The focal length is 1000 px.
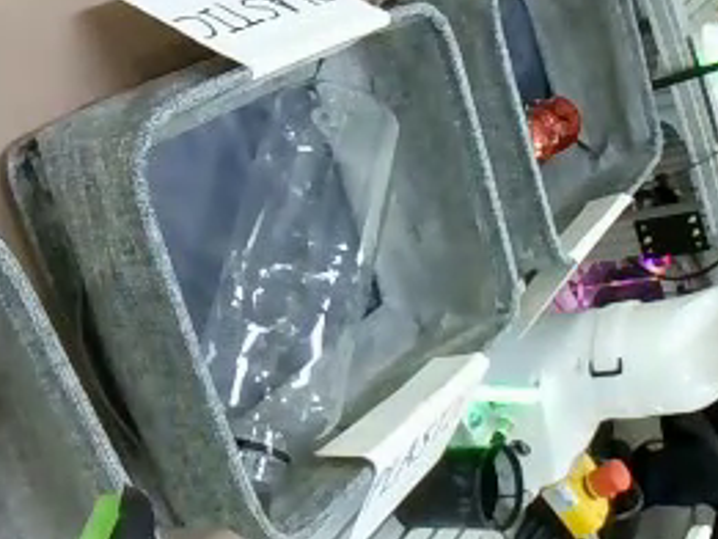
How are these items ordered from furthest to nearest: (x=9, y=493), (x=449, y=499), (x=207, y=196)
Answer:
(x=449, y=499)
(x=207, y=196)
(x=9, y=493)

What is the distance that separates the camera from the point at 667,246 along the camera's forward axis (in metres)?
2.002

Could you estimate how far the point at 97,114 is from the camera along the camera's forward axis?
0.476 meters

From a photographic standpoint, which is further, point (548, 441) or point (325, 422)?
point (548, 441)

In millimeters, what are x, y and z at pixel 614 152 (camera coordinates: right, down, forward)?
(248, -114, 944)

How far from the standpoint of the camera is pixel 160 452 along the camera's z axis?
0.473 metres

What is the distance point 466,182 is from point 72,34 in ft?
0.897

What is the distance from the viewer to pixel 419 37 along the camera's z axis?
0.618m

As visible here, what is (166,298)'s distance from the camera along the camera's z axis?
0.422 meters

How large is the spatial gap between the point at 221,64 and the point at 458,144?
20.0cm

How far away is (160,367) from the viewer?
1.450 feet

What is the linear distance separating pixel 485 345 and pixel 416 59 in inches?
7.42

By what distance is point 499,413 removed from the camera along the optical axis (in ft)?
3.184

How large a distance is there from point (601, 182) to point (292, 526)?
52.7 cm

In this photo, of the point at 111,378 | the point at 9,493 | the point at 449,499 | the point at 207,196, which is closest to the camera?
the point at 9,493

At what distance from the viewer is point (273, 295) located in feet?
1.986

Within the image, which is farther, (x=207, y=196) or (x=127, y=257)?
(x=207, y=196)

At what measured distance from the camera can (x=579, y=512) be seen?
105.3cm

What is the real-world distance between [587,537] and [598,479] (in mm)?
91

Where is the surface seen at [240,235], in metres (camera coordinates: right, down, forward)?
(-0.070, -0.020, 0.589)

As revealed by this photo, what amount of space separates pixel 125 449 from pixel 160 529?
2.23 inches

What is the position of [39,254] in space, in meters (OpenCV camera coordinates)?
(-0.157, -0.008, 0.475)

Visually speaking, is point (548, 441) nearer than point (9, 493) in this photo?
No
